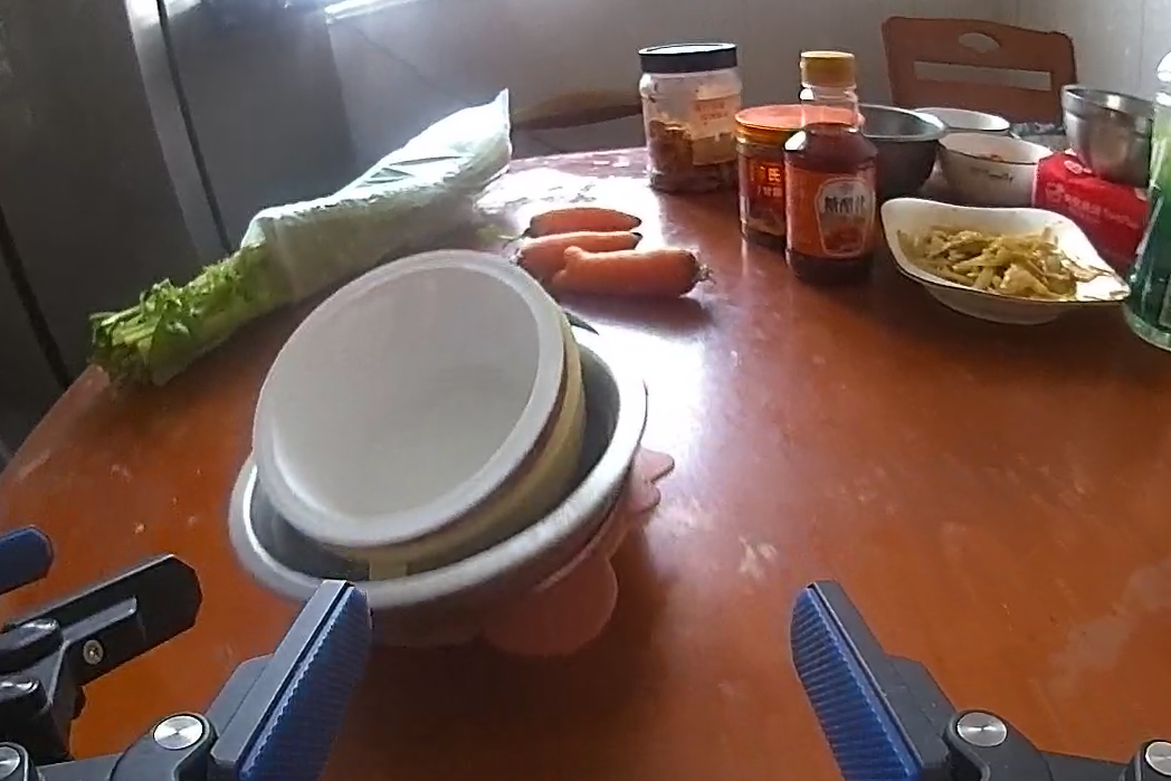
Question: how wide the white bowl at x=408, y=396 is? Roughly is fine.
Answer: Around 11 cm

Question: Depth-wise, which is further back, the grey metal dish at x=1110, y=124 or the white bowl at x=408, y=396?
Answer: The grey metal dish

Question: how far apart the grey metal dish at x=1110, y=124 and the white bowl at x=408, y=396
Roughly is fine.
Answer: Around 50 cm

